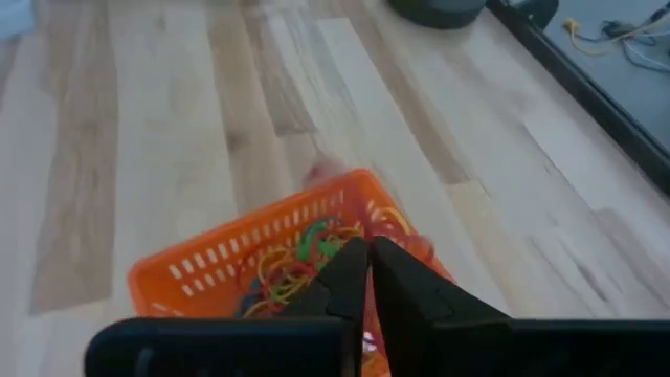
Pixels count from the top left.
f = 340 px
Input: I need to know which of the surface at (177, 290) and the surface at (81, 93) is farther from the camera.
Output: The surface at (81, 93)
Input: How much farther into the scene does the surface at (18, 147) lie than the surface at (386, 218)?
Output: 2.0 in
Input: Which is the closer of the two, the surface at (426, 52) or the surface at (328, 183)?
Output: The surface at (328, 183)
Input: How far does the camera sit from the surface at (490, 43)?
Output: 17.7 in
Input: Judging from the image, how far is the surface at (328, 183) from the surface at (81, 93)?
Output: 10.2 in
Input: I'd like to know the distance between the surface at (18, 147) and the surface at (177, 290).
Output: 7.7 in
